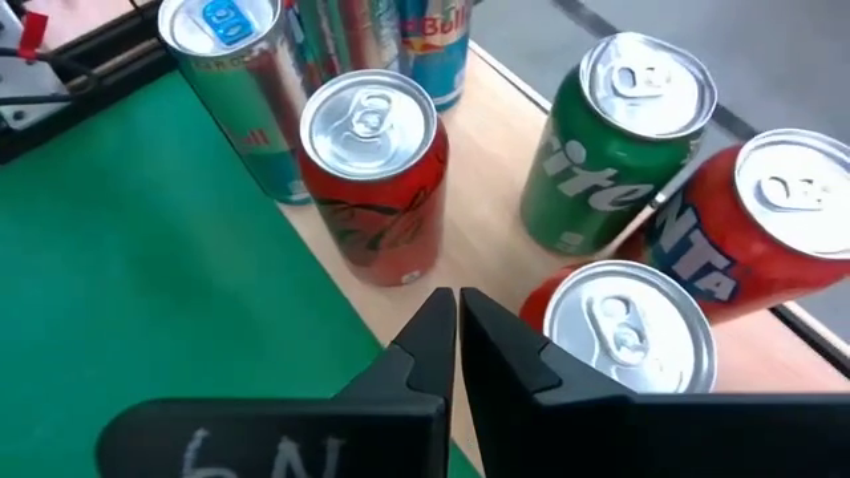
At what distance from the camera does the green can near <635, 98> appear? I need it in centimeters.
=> Its depth is about 17.5 cm.
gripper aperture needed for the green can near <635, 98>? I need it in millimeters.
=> It measures about 59 mm.
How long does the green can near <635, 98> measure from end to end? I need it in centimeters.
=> Around 12.5 cm long.
